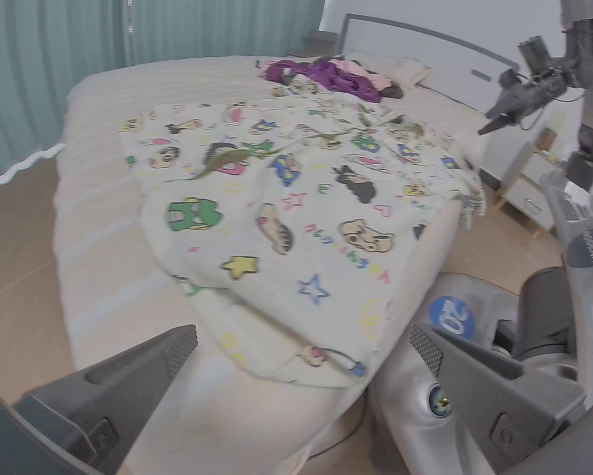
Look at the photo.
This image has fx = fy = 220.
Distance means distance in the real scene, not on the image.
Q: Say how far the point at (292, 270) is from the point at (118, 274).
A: 13.5 cm
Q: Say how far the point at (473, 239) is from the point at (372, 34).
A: 175.3 cm
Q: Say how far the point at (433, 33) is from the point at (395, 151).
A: 169.6 cm
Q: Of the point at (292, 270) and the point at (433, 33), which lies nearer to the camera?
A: the point at (292, 270)
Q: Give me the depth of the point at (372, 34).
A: 136.0 cm
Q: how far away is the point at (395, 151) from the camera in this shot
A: 34.7 cm
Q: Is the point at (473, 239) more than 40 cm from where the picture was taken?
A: yes
